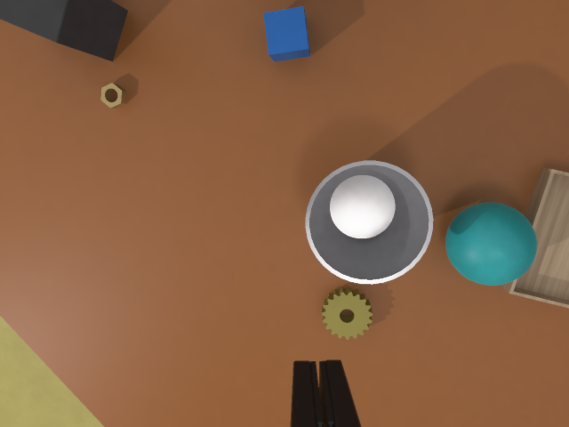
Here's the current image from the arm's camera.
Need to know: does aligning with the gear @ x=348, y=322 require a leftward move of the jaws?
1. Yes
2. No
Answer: 2
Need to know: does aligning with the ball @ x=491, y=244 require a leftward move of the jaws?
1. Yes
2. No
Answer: 2
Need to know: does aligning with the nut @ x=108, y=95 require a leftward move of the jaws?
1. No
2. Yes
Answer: 2
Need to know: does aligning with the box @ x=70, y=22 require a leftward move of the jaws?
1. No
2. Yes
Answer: 2
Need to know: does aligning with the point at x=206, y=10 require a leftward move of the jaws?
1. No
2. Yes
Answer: 2
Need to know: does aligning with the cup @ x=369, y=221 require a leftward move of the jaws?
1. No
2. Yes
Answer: 1
